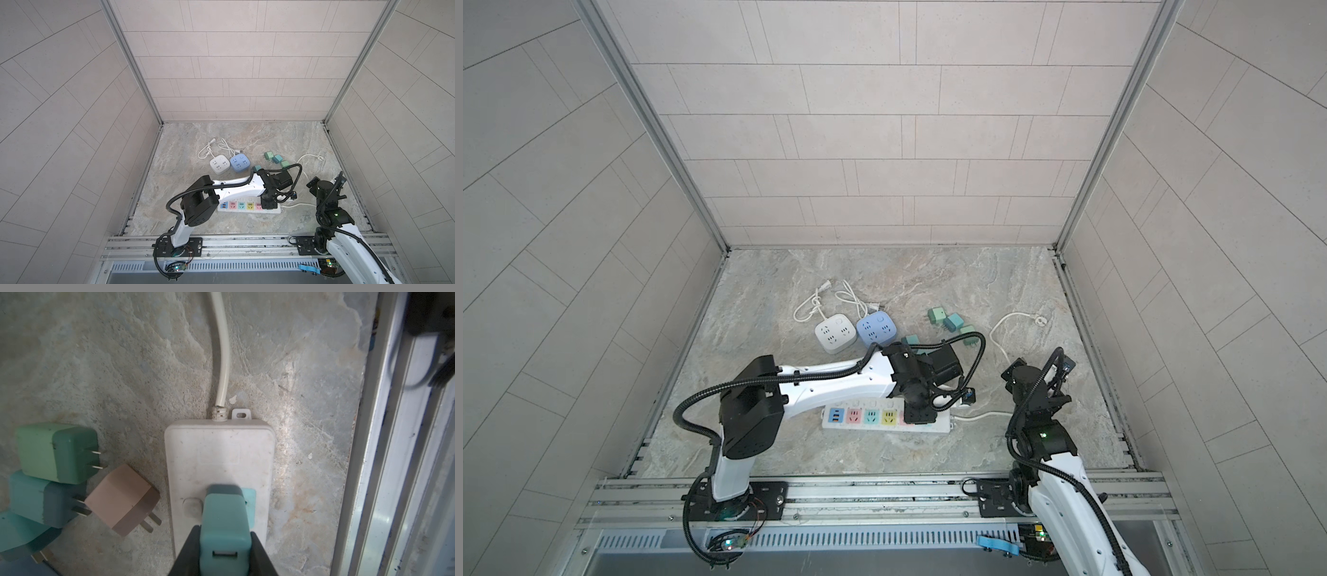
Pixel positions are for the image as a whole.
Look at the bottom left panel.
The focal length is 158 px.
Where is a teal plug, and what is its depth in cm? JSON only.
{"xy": [224, 527], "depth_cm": 7.8}
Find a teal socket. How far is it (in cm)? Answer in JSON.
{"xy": [251, 498], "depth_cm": 12.0}
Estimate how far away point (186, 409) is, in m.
0.135
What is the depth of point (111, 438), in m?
0.145
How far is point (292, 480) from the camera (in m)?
0.149
